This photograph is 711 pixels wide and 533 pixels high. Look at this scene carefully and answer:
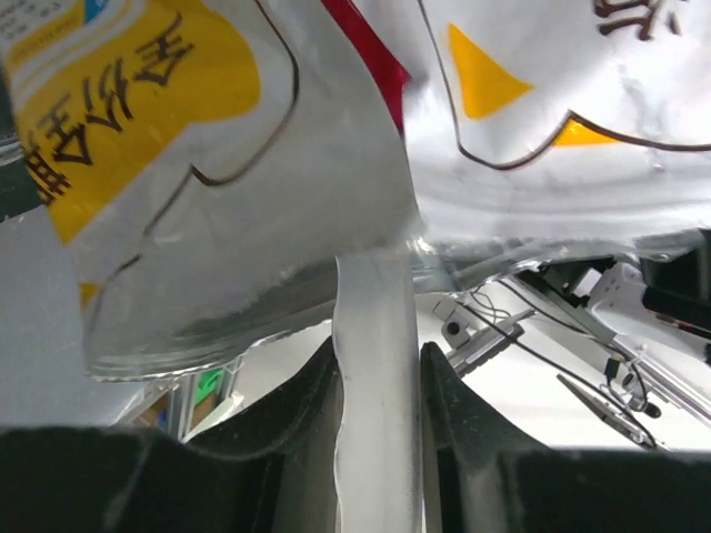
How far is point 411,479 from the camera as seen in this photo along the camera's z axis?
0.115 meters

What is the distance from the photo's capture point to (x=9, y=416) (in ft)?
1.487

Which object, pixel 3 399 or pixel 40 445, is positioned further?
pixel 3 399

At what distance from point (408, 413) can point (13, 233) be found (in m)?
0.333

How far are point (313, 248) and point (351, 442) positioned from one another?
5.3 cm

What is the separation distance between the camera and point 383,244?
0.135m

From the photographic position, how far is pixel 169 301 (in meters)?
0.127

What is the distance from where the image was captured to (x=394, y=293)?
129mm

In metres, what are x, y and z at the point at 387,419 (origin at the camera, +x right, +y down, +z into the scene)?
(0.008, 0.039, 0.122)

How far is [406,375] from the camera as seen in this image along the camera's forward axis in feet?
0.404

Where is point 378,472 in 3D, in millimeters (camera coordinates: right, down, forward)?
(6, 51, 118)

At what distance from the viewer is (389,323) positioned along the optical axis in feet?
0.415

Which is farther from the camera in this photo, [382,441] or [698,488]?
[382,441]

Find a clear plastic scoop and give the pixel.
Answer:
[377, 366]

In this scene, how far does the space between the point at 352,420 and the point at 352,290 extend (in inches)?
1.33

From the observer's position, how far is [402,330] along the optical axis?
0.126 m

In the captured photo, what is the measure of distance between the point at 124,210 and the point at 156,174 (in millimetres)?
12

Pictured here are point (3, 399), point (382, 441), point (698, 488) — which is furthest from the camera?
point (3, 399)
